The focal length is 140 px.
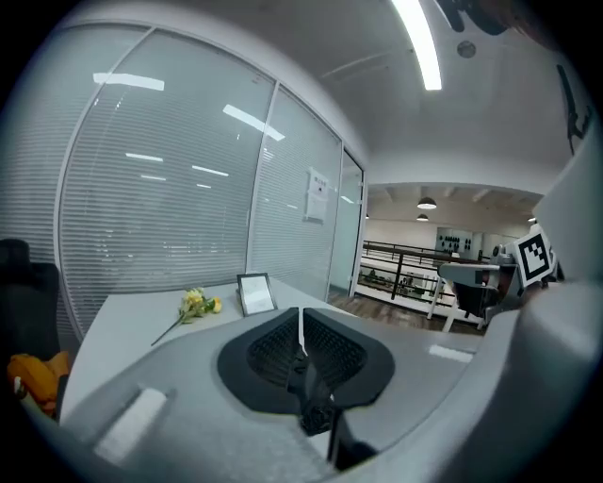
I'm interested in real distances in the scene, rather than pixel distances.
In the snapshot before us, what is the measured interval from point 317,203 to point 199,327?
136.4cm

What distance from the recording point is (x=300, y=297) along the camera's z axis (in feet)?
2.595

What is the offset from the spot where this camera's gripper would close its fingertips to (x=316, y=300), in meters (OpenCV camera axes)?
(0.083, 0.294, 0.669)

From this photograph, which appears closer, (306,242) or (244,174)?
(244,174)

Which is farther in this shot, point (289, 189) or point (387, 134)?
point (387, 134)

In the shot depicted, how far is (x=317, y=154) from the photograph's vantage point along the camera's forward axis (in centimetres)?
134.4

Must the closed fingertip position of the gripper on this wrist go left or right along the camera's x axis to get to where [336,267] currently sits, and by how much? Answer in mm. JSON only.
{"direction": "right", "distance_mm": 535}

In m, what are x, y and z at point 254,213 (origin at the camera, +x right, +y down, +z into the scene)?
(-0.309, -0.181, 0.937)

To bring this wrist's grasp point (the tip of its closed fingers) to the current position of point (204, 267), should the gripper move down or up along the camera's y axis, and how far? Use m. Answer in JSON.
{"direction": "down", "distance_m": 0.107}

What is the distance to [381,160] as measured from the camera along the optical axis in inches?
94.26

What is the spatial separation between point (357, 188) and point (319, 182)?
4.149 ft

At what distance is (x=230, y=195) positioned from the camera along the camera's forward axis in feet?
2.609

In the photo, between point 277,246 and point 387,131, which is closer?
point 277,246

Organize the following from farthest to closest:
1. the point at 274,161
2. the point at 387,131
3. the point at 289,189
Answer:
1. the point at 387,131
2. the point at 289,189
3. the point at 274,161

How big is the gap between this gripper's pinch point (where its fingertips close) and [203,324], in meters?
0.559

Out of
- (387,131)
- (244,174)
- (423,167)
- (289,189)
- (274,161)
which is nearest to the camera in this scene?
(244,174)

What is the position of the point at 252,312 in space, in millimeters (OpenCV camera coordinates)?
(-203, 313, 557)

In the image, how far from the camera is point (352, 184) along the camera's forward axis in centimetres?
218.3

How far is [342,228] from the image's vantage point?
6.594 ft

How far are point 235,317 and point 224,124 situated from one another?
41.84 inches

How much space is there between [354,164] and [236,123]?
81.48 inches

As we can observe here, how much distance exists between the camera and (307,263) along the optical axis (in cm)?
143.2

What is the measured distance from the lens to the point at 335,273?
205.9 cm

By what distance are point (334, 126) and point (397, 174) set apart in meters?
1.548

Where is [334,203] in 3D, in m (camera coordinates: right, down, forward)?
(0.427, -0.454, 1.694)

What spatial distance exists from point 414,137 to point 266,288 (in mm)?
3408

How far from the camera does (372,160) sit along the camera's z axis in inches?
98.55
